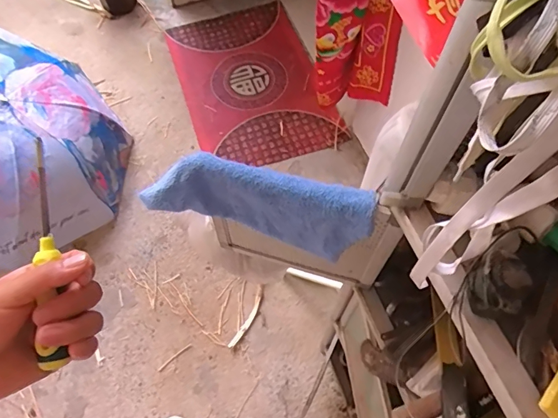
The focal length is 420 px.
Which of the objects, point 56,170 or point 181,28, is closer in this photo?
point 56,170

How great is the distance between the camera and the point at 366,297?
0.71 meters

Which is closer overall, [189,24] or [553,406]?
[553,406]

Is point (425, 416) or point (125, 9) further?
point (125, 9)

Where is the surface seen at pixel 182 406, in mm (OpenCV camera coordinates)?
(-283, 578, 1216)

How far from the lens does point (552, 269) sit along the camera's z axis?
1.339 feet

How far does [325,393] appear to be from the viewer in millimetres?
1222

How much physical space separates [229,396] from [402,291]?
0.78 m

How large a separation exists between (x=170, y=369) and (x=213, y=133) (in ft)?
2.90

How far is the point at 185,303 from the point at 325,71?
2.854 ft

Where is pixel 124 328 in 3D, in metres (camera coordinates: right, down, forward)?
(-0.491, 0.379, 1.308)

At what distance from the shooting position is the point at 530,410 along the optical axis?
1.217 ft

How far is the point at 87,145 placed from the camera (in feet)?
4.39

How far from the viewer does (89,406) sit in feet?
3.95

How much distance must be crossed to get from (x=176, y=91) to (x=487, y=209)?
161.5cm

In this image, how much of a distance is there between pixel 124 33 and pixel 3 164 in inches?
38.14

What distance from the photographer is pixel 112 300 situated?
53.46 inches

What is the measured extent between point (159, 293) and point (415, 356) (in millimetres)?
957

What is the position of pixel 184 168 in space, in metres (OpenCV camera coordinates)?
(-0.122, -0.052, 0.525)

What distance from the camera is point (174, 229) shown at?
1464mm

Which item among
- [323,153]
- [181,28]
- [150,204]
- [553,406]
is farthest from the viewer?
[181,28]

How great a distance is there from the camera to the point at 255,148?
163.8cm

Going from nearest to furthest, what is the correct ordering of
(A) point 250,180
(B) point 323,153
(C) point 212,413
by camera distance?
(A) point 250,180 → (C) point 212,413 → (B) point 323,153
